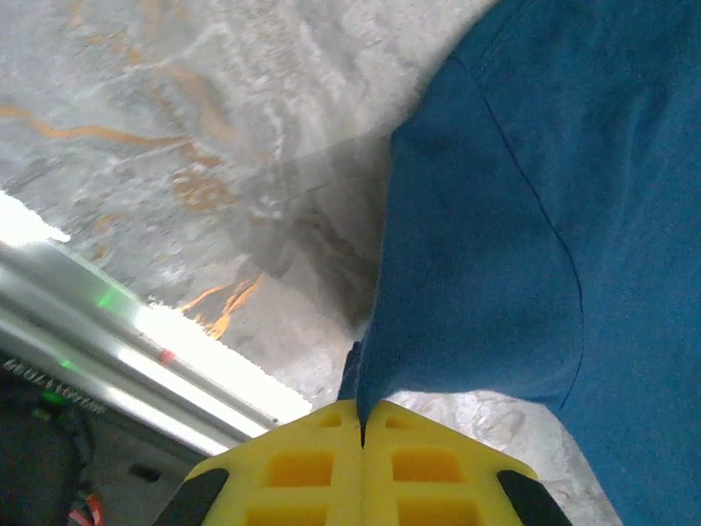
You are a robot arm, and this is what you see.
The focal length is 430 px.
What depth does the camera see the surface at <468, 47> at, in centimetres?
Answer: Roughly 20.5 cm.
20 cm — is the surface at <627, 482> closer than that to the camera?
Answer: No.
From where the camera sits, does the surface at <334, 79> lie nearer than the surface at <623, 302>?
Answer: Yes.
